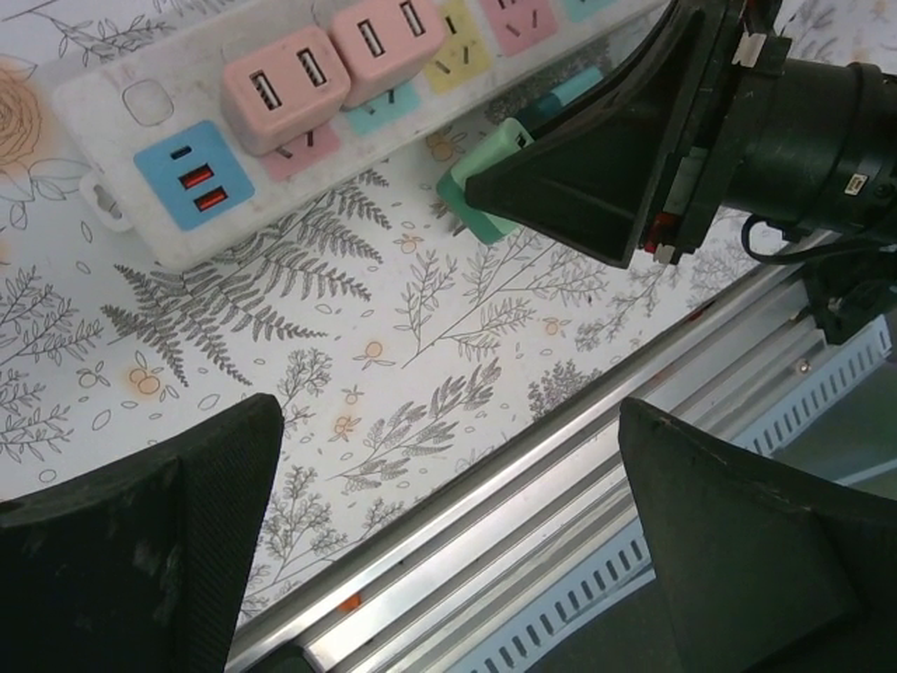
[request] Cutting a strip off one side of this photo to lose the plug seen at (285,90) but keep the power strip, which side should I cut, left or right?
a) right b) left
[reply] a
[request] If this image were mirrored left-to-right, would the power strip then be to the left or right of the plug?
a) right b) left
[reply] a
